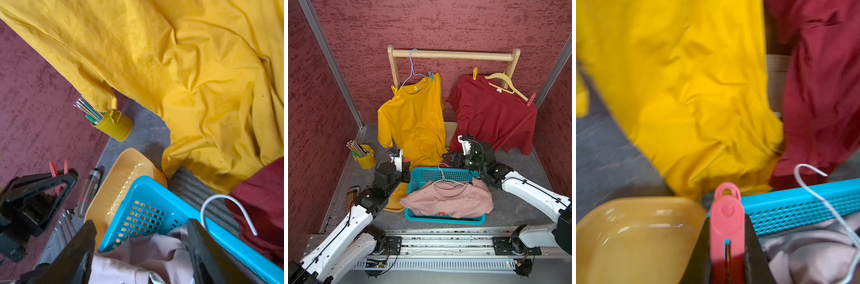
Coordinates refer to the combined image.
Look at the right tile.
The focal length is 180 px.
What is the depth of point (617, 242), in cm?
24.6
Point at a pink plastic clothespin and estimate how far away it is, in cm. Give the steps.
Location: (726, 230)
Opposite edges: (709, 233), (745, 233)
Size in the image = 745 - 709 = 36 px
Actual size ≈ 1.3 cm
Depth = focal length · actual size / size in the image = 180 · 1.3 / 36 = 6.5 cm
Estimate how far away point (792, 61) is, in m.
0.40
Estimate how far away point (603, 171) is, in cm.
30.5
